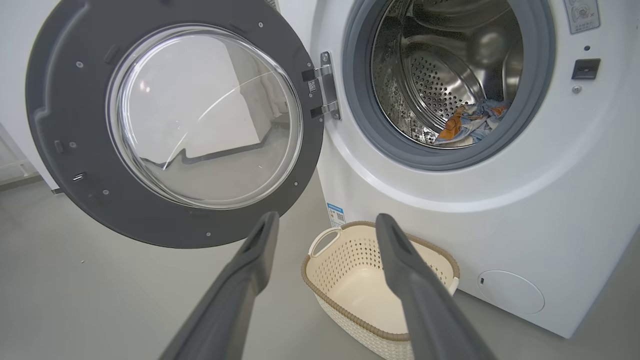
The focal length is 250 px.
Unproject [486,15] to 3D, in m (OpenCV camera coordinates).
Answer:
(0.362, -0.356, 0.514)

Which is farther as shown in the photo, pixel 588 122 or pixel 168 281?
pixel 168 281

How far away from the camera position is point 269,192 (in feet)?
1.568

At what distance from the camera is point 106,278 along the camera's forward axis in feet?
2.522

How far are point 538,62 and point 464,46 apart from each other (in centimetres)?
37.4

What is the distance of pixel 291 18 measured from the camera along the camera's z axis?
47.2cm

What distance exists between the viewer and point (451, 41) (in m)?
0.584

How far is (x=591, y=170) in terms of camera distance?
268 mm

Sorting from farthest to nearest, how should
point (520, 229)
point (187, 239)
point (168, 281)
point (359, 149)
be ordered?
point (168, 281) > point (359, 149) > point (187, 239) > point (520, 229)

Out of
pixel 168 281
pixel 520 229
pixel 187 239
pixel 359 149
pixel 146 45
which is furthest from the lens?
pixel 168 281

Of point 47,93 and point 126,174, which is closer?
point 47,93

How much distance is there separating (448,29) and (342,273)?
2.088 ft

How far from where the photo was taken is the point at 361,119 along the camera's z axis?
49.7cm

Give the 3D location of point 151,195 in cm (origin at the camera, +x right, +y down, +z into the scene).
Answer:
(-25.5, 2.4, 36.9)

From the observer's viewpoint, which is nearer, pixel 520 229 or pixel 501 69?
pixel 520 229

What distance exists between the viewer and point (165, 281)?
72.2cm

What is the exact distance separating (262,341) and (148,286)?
0.436 m

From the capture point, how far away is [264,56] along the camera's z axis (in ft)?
1.283

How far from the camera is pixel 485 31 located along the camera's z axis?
1.772ft

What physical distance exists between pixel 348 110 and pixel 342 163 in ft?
0.411

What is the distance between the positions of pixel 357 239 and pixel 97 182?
0.505 m

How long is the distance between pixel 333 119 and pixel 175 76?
31.2 cm

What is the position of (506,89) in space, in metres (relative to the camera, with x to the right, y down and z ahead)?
(0.437, -0.210, 0.561)
